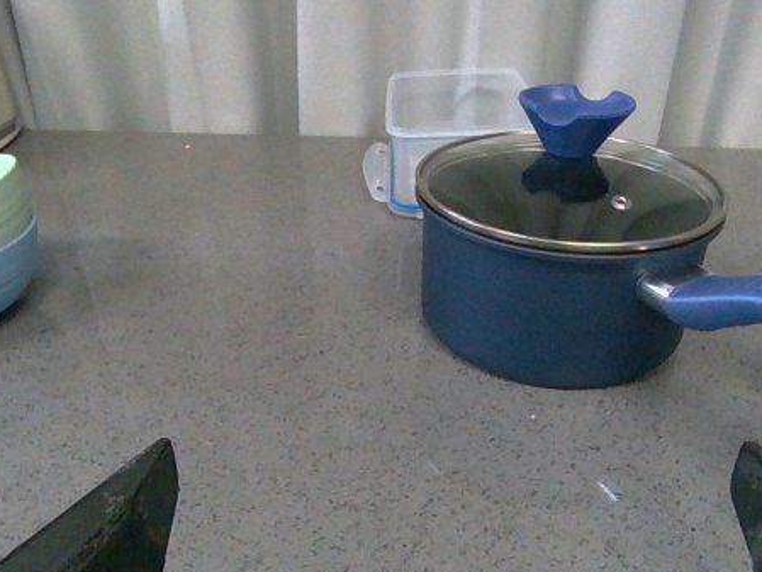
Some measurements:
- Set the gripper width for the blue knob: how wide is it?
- 0.047 metres
